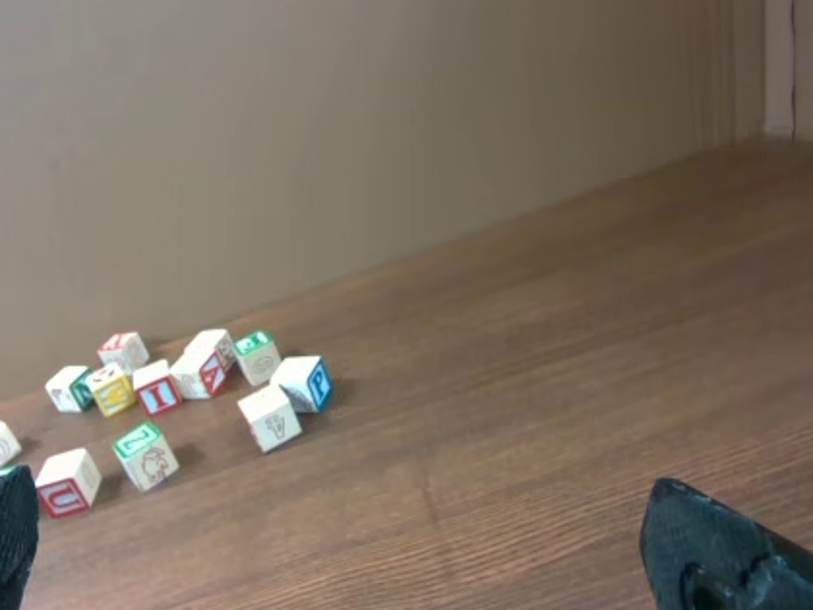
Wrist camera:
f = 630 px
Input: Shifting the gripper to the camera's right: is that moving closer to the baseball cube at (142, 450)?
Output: No
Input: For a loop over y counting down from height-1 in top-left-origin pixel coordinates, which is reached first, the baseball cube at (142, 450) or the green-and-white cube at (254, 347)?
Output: The baseball cube
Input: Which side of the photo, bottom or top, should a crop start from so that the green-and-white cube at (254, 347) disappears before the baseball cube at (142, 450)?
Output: Top
